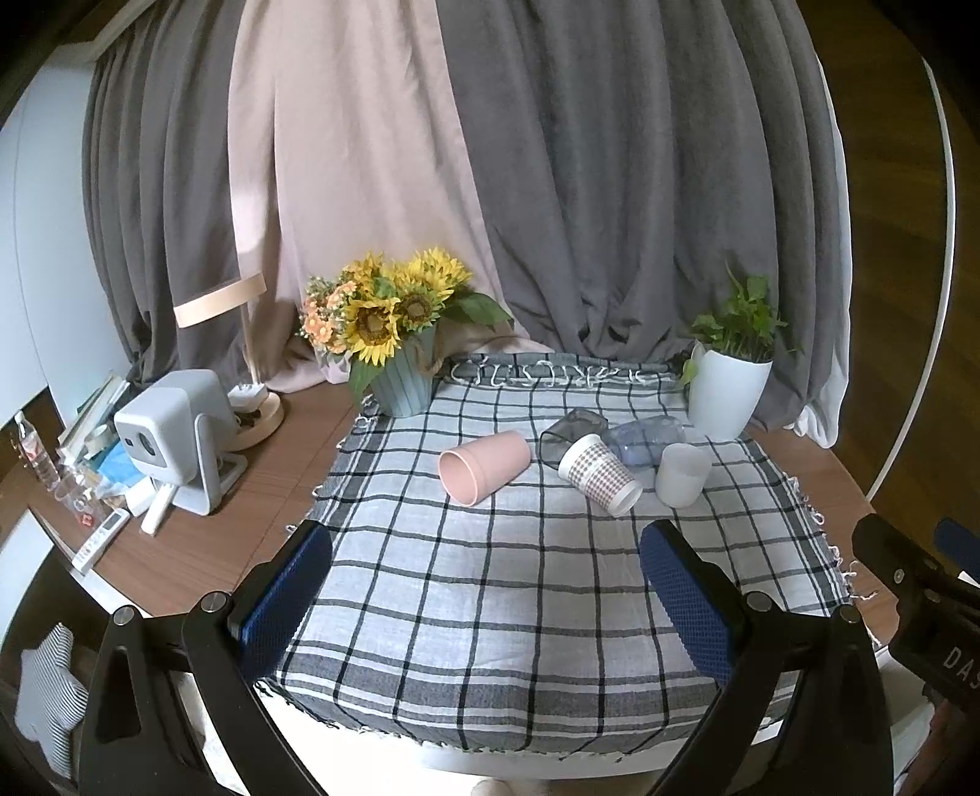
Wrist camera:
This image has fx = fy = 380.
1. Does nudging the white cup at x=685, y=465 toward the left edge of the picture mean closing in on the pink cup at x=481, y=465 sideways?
yes
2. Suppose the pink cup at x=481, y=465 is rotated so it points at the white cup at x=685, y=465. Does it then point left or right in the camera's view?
right
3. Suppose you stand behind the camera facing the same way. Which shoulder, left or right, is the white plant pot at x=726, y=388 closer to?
right
